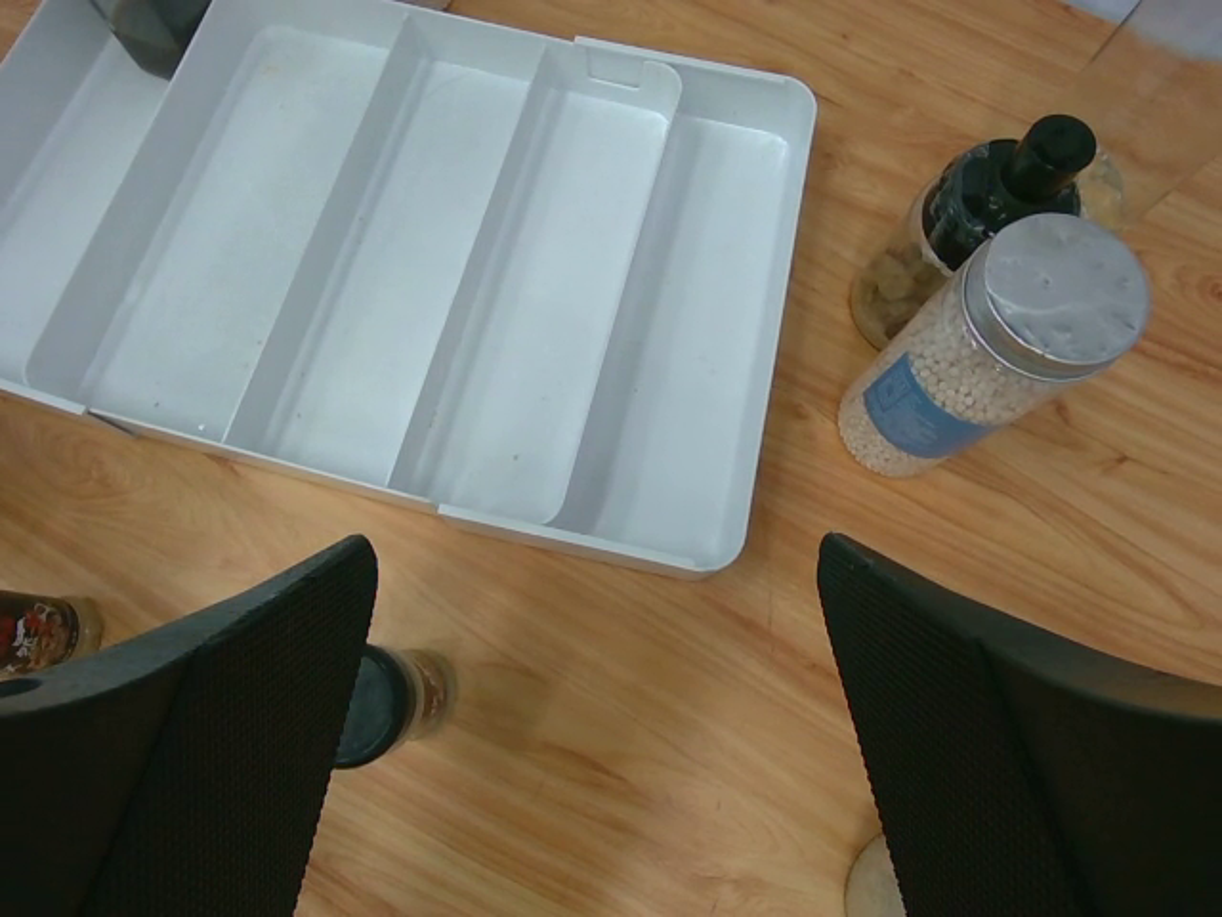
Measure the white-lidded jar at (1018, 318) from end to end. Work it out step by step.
Real size: about 14.8 cm
Edge pixels: (839, 422), (1130, 254)
Size in pixels = sqrt((1130 - 839)^2 + (422 - 254)^2) = 336 px
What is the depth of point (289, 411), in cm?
37.7
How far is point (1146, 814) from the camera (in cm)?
6.1
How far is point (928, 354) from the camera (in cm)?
28.3
